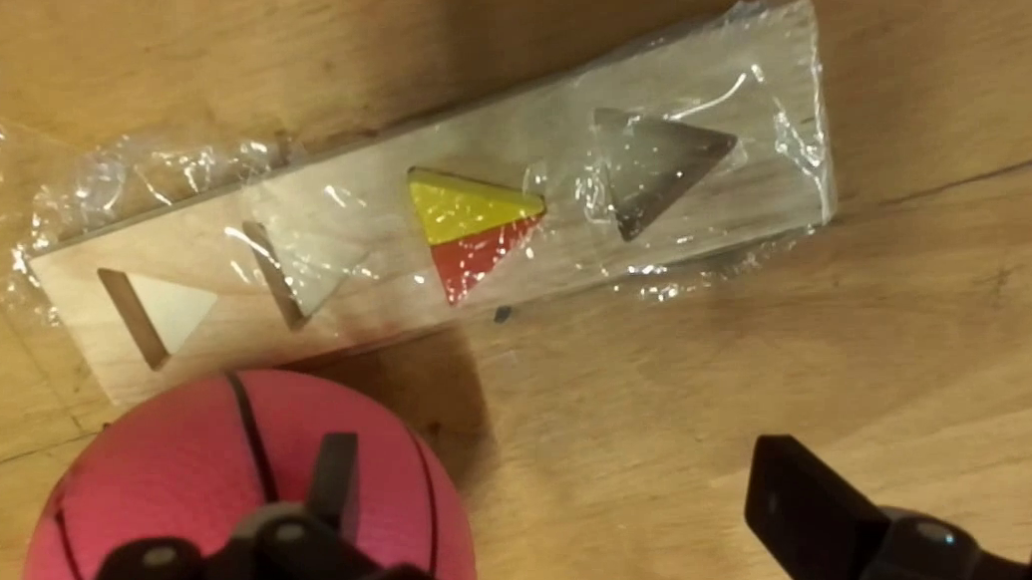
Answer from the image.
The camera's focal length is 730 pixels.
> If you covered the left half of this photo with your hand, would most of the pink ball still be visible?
No.
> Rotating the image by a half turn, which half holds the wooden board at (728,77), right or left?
Left.
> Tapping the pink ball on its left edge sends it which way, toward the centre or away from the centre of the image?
Toward the centre.
